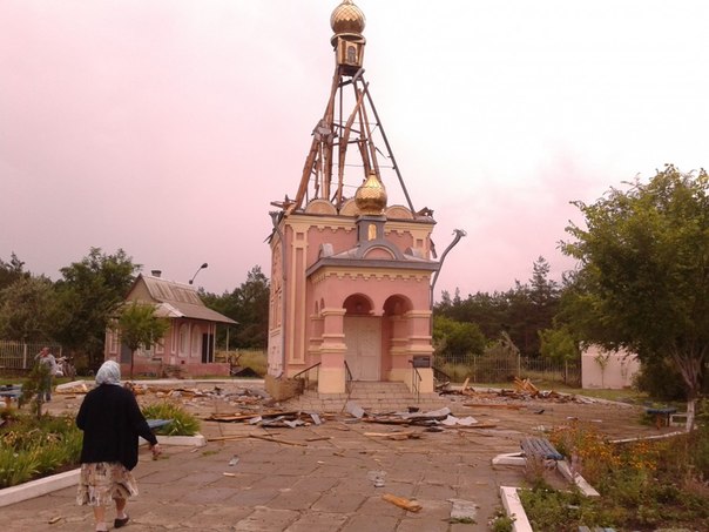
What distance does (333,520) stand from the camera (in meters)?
7.16

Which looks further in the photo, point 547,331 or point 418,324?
point 547,331

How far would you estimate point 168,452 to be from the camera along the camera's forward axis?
455 inches

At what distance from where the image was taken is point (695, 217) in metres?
15.0

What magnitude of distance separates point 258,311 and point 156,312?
32740 millimetres

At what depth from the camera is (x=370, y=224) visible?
23516 mm

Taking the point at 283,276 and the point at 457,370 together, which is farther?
the point at 457,370

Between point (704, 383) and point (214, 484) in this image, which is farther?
point (704, 383)

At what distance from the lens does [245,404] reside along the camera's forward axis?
2225 cm

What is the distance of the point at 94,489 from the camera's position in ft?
21.9

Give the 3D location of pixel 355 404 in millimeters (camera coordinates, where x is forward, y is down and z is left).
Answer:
(19422, 3771, -16)

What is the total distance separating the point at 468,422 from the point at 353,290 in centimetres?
601

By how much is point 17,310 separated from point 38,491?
30017 mm

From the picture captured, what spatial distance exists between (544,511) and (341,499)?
2.33 metres

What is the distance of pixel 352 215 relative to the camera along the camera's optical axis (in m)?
24.5

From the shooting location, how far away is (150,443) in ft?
23.7

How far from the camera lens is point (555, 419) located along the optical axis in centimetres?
1923

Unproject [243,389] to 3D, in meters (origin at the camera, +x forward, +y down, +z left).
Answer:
(29.45, 5.09, 4.58)

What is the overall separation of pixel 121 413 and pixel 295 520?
2.02 meters

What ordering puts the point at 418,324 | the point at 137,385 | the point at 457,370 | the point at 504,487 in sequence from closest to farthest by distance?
the point at 504,487
the point at 418,324
the point at 137,385
the point at 457,370

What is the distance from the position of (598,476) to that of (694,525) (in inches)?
78.8

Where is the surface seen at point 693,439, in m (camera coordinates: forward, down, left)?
(10.42, 2.54, -4.95)

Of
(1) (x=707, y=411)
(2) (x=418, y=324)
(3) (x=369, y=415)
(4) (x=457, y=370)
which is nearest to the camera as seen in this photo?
(1) (x=707, y=411)
